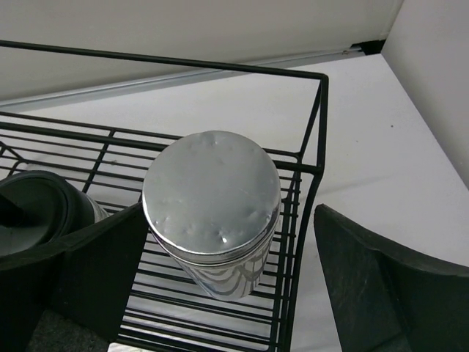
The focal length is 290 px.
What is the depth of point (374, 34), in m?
0.576
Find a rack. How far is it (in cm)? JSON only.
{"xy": [170, 315], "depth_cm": 35.1}
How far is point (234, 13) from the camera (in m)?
0.482
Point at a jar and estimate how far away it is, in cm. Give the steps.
Pixel: (210, 197)
Edge pixels: (172, 256), (270, 158)
Size in the image = sqrt((270 - 172)^2 + (256 - 158)^2) = 139 px
True size ≈ 5.7 cm
Distance from the camera = focal length * true size / size in the image = 290 * 5.7 / 139 = 11.9 cm
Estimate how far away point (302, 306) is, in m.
0.356
